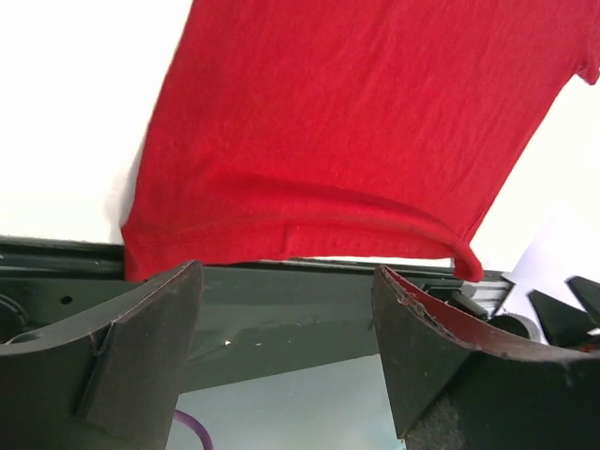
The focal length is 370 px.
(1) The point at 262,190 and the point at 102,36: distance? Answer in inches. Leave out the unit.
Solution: 5.4
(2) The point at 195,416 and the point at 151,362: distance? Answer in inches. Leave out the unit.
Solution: 12.1
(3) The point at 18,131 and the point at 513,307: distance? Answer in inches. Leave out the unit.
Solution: 36.2
